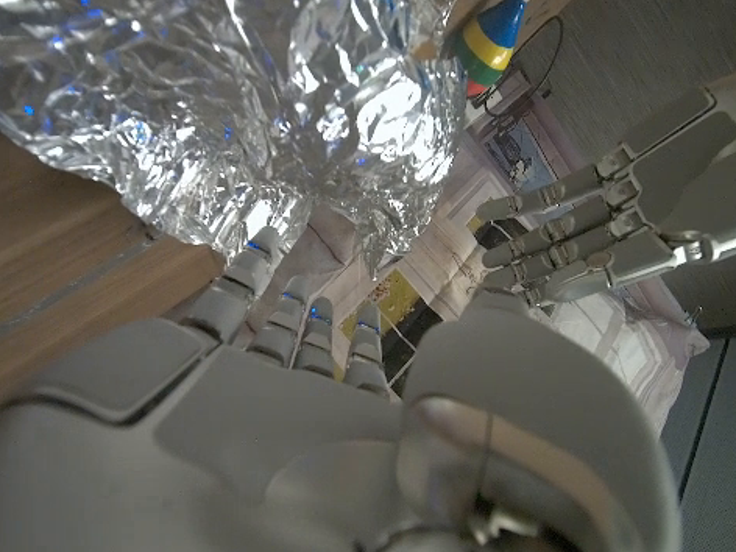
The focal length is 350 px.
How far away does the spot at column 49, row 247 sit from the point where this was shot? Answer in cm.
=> 16.6 centimetres.
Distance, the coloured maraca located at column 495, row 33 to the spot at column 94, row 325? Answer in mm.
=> 450 millimetres.
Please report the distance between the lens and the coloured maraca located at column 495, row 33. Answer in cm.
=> 33.3 centimetres.
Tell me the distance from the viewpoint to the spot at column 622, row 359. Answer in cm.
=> 81.3 centimetres.
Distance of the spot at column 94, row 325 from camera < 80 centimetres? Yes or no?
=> Yes.
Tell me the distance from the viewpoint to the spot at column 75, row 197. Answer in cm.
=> 15.1 centimetres.
